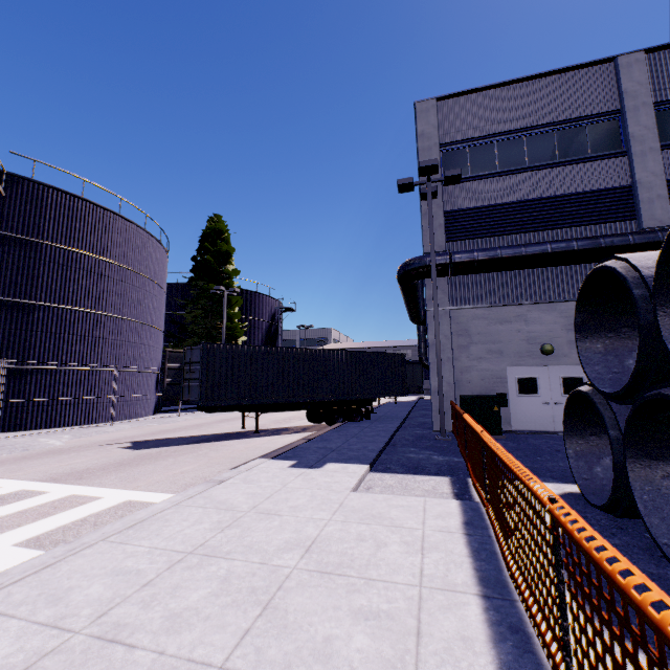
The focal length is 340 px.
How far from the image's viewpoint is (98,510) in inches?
229

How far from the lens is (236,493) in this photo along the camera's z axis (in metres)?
5.78

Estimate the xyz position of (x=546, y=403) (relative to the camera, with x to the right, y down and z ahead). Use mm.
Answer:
(8182, 2647, 12930)

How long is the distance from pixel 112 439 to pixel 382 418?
40.5ft

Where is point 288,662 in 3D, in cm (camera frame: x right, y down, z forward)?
(-31, 221, 226)

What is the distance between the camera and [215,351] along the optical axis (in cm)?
1326

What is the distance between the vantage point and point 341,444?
33.9ft

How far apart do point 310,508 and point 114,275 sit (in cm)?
2020

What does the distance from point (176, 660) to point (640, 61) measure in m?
21.8

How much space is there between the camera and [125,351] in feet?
65.9

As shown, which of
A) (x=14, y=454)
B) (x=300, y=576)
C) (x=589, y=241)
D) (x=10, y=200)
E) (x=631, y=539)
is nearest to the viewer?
(x=300, y=576)

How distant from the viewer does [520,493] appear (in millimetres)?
2838

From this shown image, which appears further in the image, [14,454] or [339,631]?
[14,454]

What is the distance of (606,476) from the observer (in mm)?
5891

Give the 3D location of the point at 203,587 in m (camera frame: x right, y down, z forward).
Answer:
(-1.22, 2.34, 3.10)

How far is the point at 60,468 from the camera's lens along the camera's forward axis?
29.0ft

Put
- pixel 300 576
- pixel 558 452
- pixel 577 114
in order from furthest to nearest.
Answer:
pixel 577 114 → pixel 558 452 → pixel 300 576

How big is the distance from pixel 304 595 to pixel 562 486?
5.80 meters

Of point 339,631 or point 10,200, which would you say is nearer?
point 339,631

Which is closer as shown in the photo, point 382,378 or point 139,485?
point 139,485

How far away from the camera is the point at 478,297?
14094 millimetres

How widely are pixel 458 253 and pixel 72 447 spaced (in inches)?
626

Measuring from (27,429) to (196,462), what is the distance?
40.0 feet
